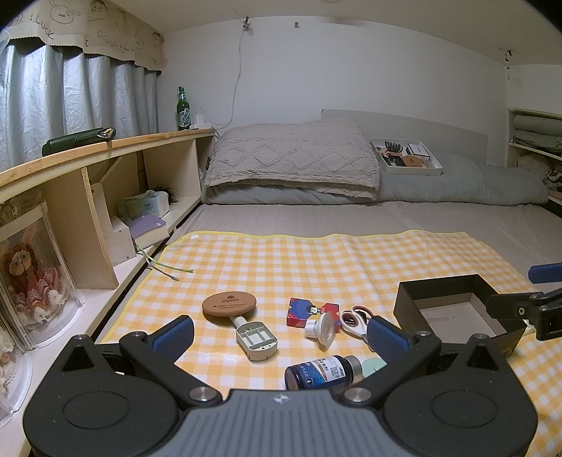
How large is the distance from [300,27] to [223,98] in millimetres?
576

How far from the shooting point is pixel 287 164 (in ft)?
3.141

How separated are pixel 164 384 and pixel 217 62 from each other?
1464 mm

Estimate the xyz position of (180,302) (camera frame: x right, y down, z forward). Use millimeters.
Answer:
(-193, 95, 474)

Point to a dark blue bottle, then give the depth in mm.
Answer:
(321, 372), 284 mm

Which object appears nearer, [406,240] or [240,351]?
[240,351]

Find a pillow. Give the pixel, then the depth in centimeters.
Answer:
(292, 158), 95.9 centimeters

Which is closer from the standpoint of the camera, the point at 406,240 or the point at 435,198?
the point at 406,240

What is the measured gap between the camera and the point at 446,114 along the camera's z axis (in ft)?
3.729

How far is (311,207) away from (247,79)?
77.3 cm

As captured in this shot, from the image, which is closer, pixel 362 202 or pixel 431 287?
pixel 431 287

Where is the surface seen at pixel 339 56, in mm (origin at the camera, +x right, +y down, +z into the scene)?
(305, -1013, 1048)

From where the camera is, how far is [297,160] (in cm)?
95.9

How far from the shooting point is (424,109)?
114.2 centimetres

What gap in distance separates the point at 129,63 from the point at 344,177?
107.5 cm

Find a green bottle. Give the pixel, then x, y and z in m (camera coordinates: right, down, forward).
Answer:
(183, 109), at (-0.498, -0.734, 1.137)

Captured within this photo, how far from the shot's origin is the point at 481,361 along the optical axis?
0.223 feet

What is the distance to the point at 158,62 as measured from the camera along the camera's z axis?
3.324 feet

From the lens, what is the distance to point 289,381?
0.292 m

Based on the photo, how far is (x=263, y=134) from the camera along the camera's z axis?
1001 millimetres
